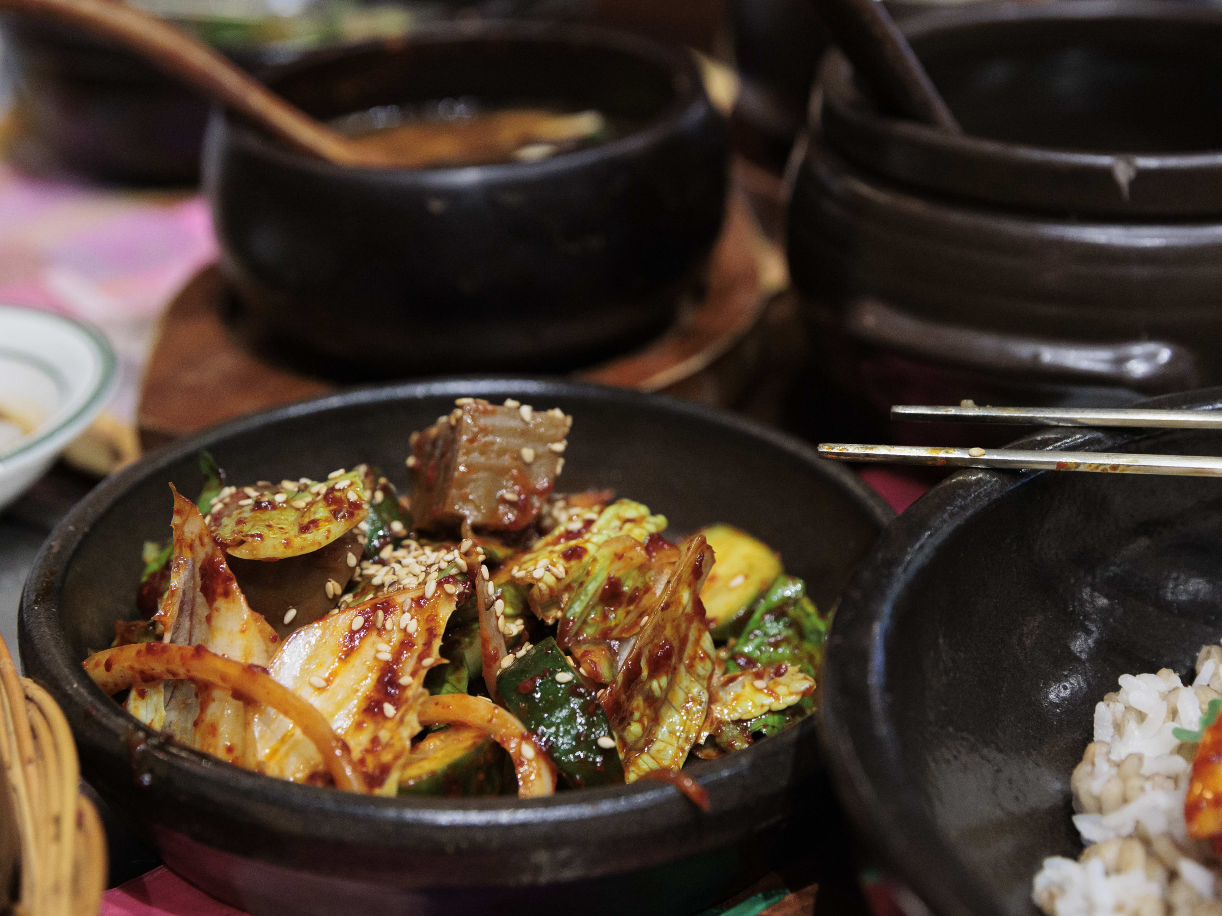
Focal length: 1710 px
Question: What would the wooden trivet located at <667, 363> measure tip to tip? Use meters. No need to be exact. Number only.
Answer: 0.20

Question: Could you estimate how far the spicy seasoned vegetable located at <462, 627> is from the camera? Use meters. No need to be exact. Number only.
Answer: 0.39

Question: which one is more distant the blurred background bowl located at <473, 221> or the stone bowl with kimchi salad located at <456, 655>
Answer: blurred background bowl

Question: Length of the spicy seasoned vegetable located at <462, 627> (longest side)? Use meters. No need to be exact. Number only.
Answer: 0.15

